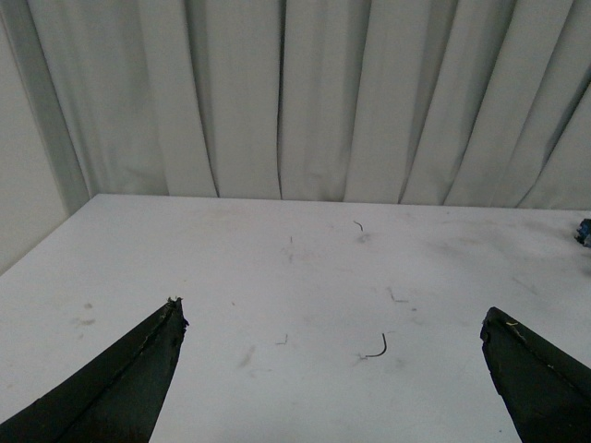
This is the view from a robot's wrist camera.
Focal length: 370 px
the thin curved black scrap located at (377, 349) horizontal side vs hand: right
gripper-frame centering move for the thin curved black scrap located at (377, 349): 0.08 m right; 0.26 m down
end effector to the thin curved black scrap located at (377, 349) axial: 0.21 m
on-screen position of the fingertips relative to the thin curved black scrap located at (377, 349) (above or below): above
